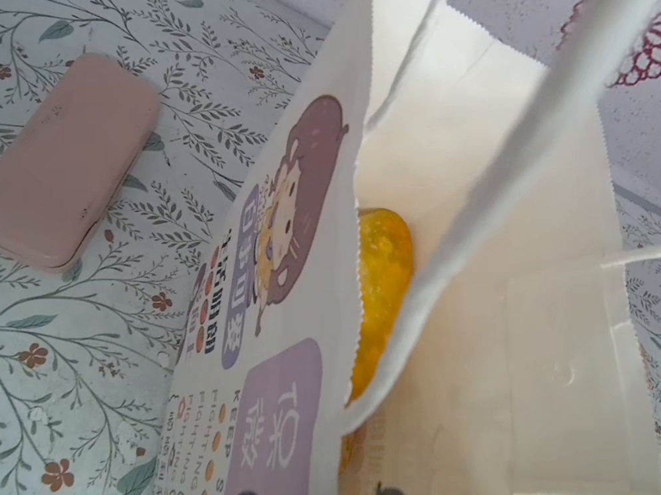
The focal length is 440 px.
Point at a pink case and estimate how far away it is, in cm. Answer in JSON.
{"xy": [63, 158], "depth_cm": 32.3}
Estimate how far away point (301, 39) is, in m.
0.50
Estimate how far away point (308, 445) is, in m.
0.10
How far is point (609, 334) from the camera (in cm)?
15.1
